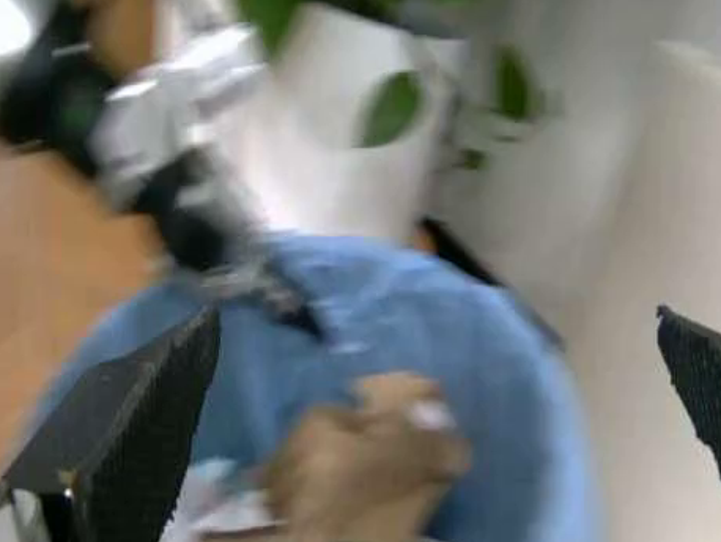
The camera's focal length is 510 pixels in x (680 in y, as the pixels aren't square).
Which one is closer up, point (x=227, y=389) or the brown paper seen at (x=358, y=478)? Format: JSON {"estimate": "brown paper seen at (x=358, y=478)"}
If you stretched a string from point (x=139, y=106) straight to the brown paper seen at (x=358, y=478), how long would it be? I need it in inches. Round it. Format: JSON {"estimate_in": 7}
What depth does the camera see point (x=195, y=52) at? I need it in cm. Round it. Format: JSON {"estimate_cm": 26}
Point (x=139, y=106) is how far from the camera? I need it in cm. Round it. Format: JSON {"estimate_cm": 26}
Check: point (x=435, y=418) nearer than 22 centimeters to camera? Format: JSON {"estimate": false}
